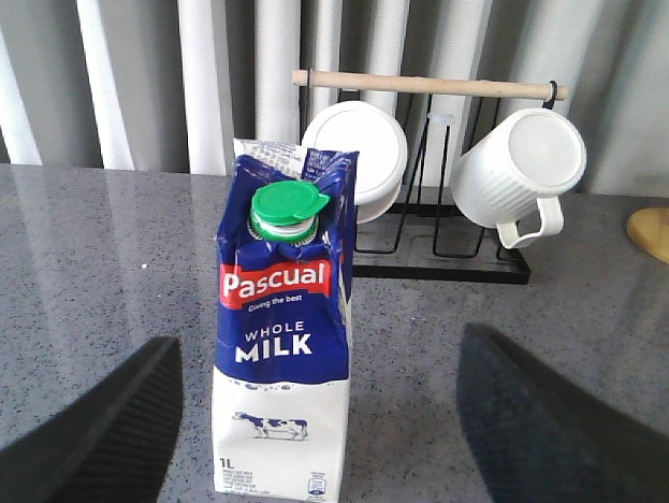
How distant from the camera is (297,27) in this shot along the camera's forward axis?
0.57 metres

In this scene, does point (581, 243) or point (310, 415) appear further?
point (581, 243)

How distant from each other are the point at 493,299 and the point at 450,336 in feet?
0.24

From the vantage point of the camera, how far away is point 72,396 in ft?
1.23

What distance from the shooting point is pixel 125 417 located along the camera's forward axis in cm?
8.1

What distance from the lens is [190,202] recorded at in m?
0.60

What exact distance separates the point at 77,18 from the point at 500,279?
545mm

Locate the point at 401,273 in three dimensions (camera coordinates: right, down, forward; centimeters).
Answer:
(6.4, 2.1, 50.6)

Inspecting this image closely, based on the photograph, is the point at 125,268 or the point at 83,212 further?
the point at 83,212

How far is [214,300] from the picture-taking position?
1.534 feet

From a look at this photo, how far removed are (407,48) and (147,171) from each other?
1.149 ft

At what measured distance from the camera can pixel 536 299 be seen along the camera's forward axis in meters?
0.50

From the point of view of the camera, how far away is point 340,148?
0.42 metres

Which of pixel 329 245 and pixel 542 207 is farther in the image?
pixel 542 207

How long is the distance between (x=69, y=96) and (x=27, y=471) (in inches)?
26.23

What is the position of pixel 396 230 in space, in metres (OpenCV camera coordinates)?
(0.068, -0.023, 0.573)

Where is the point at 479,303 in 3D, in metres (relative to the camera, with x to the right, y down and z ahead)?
(0.133, 0.048, 0.487)

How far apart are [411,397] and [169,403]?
0.32 m

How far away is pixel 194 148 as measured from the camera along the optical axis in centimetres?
64.5

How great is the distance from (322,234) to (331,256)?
10 mm

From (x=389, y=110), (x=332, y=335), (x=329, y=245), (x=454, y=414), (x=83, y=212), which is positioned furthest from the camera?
(x=389, y=110)

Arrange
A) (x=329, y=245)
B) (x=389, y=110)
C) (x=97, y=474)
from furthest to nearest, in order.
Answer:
(x=389, y=110)
(x=329, y=245)
(x=97, y=474)

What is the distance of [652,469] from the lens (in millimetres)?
66
